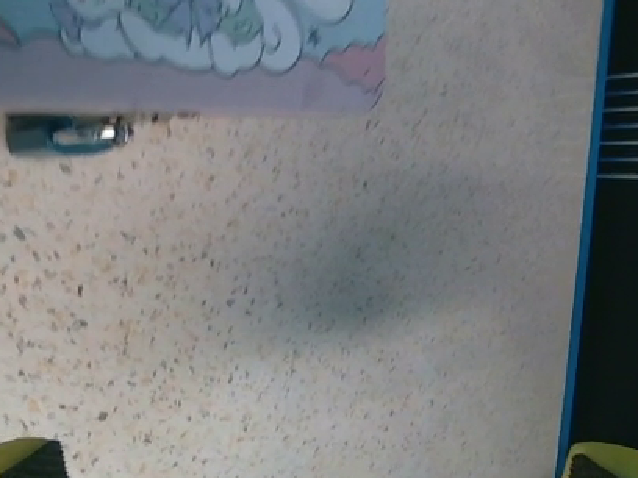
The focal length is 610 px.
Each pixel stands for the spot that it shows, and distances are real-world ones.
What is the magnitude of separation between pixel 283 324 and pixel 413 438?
0.16 metres

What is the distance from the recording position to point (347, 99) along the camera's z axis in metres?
0.20

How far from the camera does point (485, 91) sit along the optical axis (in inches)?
17.26

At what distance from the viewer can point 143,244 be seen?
0.744 ft

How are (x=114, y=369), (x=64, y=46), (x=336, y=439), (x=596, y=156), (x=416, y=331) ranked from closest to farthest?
1. (x=64, y=46)
2. (x=114, y=369)
3. (x=336, y=439)
4. (x=416, y=331)
5. (x=596, y=156)

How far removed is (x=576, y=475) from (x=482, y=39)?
0.39 metres

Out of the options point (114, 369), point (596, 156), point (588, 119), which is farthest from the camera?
point (596, 156)

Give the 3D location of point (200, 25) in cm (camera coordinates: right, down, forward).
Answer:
(-2.9, -5.2, 14.7)

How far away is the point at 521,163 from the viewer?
50.0 cm

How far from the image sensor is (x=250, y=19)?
0.16 m

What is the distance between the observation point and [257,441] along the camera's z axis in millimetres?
283

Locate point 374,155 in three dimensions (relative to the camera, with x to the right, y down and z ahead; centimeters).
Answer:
(3.0, -4.6, 33.8)

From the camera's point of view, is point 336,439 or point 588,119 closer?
point 336,439

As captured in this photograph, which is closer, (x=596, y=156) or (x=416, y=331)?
(x=416, y=331)

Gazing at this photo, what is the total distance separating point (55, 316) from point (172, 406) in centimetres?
6.6

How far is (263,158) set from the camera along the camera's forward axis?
0.891ft

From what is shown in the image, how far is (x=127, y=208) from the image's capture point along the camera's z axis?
220 millimetres

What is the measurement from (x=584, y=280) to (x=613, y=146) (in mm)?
153

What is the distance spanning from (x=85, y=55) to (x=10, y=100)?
0.062ft

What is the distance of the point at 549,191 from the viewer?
0.55 meters

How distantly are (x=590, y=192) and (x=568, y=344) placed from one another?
0.17m

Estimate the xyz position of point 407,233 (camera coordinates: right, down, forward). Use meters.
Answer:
(0.053, -0.003, 0.372)

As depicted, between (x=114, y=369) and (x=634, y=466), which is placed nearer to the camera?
(x=634, y=466)
